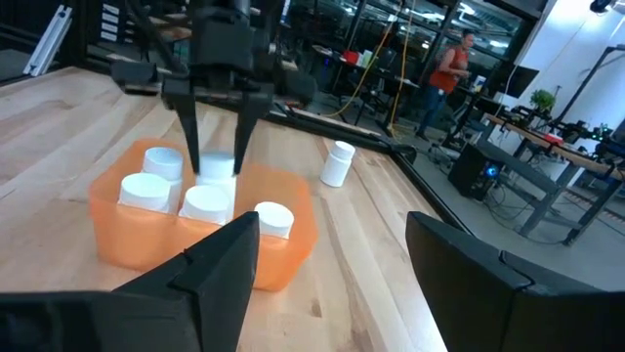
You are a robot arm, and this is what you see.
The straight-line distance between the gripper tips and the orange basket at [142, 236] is 19.5 centimeters.
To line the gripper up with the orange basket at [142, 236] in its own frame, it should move 13.9 centimeters left and 7.3 centimeters down.
